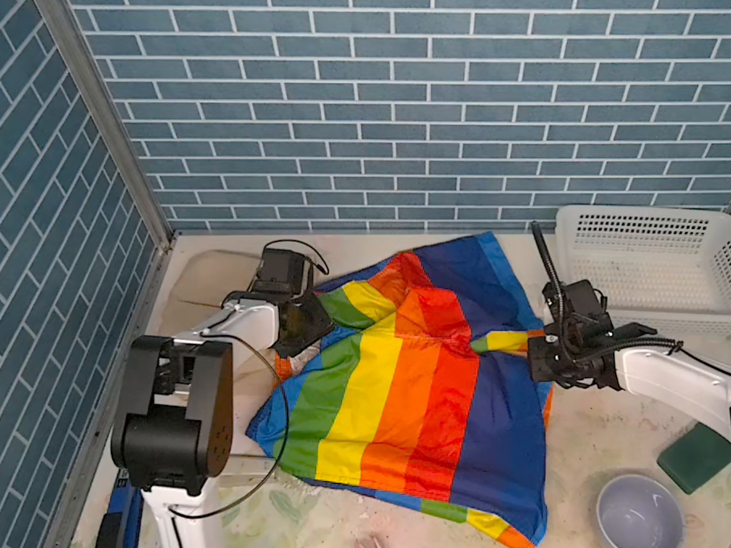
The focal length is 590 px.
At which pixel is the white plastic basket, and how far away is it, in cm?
(678, 268), 119.4 cm
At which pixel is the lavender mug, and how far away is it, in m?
(640, 517), 0.861 m
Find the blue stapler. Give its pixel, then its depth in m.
(117, 533), 0.800 m
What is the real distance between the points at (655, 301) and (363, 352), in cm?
57.2
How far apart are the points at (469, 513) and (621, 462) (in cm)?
25.7
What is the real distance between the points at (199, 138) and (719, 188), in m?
1.021
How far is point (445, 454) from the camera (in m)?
0.908
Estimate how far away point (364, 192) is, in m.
1.205
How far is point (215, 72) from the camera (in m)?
0.998
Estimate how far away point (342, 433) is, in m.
0.922
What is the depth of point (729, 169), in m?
1.156
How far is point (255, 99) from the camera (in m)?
1.036
